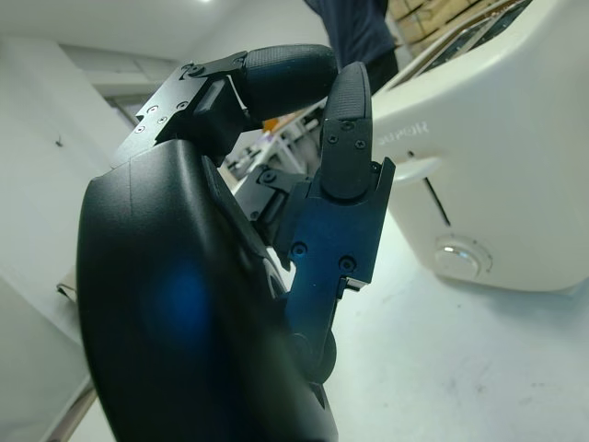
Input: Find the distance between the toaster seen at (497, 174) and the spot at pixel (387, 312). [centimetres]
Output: 15.7 centimetres
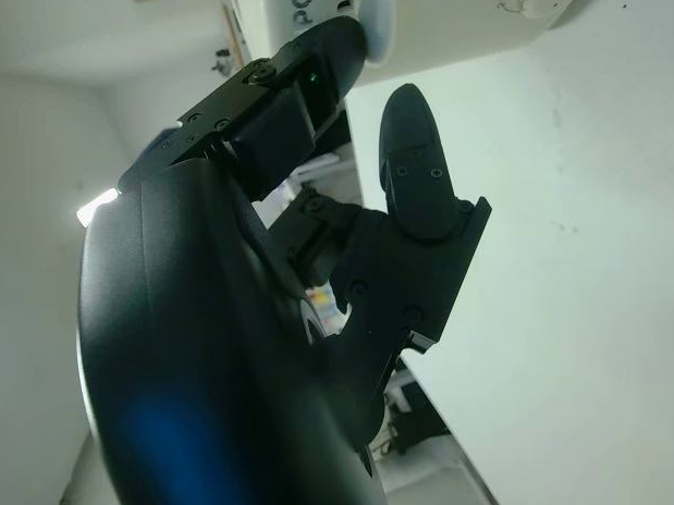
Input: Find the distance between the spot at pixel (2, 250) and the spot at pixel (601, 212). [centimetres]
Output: 414.2 centimetres
